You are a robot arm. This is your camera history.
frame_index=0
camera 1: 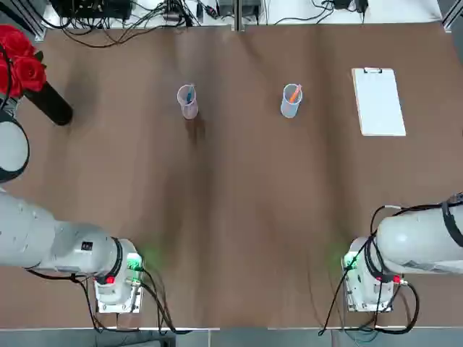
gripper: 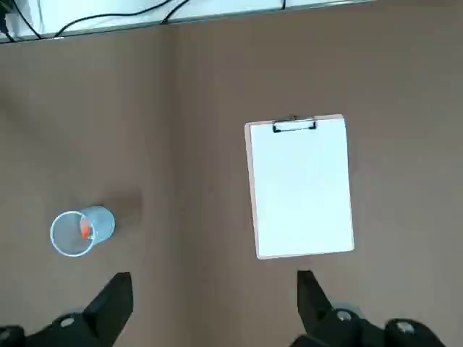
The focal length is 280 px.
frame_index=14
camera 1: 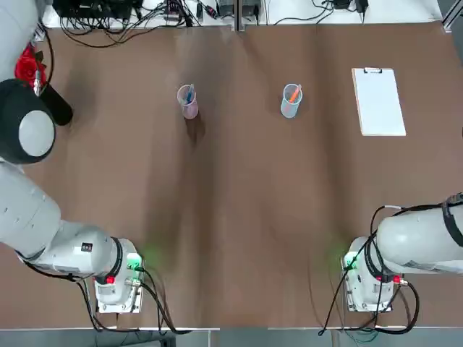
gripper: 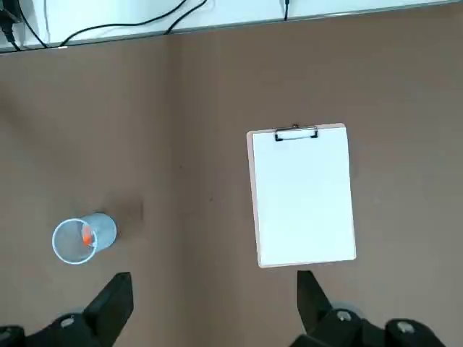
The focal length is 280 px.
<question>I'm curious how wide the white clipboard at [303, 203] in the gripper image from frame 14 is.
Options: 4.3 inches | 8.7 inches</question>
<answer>8.7 inches</answer>
